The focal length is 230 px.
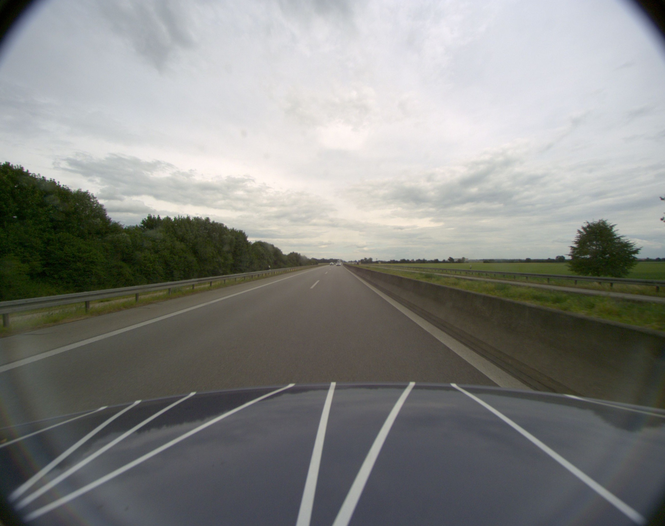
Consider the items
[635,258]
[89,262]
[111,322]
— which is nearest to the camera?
[111,322]

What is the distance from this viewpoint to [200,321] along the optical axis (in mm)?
7032

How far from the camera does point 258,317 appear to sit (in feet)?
24.1

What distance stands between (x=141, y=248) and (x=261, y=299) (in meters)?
41.8

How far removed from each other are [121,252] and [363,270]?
39.3 meters

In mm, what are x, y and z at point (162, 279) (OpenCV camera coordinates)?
(-30032, 2342, 41014)

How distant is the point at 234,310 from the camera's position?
854 cm

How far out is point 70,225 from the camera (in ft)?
102

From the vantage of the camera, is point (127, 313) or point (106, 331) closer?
point (106, 331)

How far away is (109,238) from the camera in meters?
35.9

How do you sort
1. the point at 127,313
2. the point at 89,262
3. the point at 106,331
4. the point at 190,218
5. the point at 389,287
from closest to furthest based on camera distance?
the point at 106,331 → the point at 127,313 → the point at 389,287 → the point at 89,262 → the point at 190,218

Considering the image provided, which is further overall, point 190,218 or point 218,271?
point 218,271

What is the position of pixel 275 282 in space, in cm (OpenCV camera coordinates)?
(-488, 146, 1975)

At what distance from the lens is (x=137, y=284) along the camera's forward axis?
36201 mm

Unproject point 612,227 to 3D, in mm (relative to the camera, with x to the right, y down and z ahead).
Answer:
(28281, -3825, 23736)

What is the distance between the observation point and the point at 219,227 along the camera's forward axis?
196 ft

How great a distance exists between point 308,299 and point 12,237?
3527 centimetres

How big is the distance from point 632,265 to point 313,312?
33726mm

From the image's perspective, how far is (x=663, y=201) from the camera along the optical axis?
15977 millimetres

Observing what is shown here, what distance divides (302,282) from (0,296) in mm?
25427

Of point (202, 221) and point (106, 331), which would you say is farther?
point (202, 221)

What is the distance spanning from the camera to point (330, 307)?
862cm

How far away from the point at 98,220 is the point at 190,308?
130 feet
